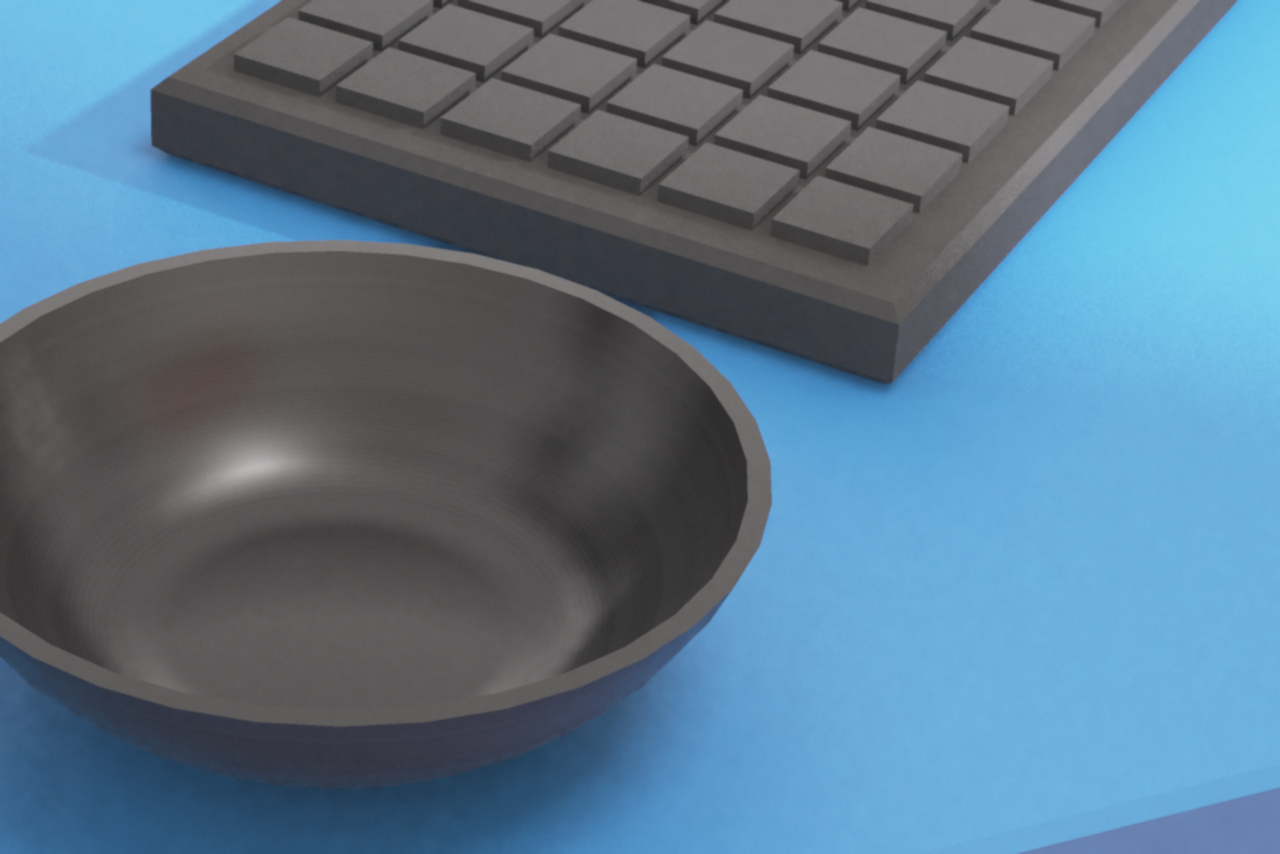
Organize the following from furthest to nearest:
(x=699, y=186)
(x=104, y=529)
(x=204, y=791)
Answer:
(x=699, y=186), (x=104, y=529), (x=204, y=791)

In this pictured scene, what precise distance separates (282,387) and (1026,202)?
0.13 metres

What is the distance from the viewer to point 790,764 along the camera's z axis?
16.81 inches

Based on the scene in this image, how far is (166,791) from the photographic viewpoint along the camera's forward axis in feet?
1.36

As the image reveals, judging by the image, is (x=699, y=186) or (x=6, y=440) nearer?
(x=6, y=440)

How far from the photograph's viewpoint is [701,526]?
434 mm

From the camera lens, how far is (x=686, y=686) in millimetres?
439

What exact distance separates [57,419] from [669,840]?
0.10 metres

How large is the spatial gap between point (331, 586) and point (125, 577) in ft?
0.09

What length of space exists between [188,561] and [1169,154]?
0.20 m

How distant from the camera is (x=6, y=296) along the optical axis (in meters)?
0.51

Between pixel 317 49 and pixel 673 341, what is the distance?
0.12 m

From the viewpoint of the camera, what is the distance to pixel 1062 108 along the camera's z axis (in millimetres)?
551

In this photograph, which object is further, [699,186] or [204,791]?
[699,186]

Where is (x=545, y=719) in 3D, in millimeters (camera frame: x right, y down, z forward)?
(-11, 34, 392)

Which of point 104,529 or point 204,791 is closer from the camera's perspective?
point 204,791

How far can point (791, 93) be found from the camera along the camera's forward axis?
1.781ft

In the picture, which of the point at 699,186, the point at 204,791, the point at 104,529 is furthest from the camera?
the point at 699,186

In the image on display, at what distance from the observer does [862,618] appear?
0.45 meters

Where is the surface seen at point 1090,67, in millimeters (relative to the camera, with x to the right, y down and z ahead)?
(74, -59, 564)

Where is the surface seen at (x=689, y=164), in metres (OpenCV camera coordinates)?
(0.008, -0.040, 0.521)

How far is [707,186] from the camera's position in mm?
516

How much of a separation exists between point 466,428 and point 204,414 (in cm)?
3.5
